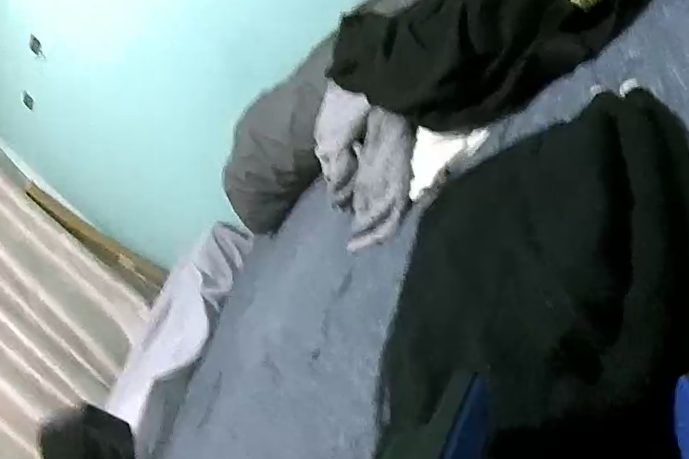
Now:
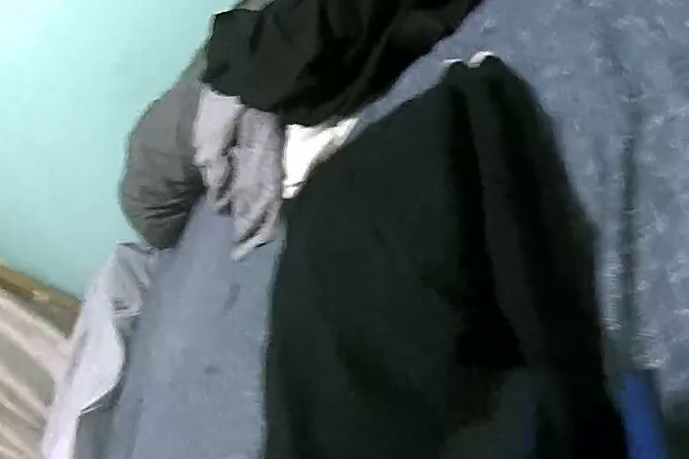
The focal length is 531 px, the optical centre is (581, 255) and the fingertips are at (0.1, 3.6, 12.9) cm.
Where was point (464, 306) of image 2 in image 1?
[603, 319]
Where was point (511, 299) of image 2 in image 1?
[651, 316]
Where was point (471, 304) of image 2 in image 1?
[610, 318]
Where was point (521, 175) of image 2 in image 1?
[673, 203]
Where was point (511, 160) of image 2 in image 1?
[665, 188]
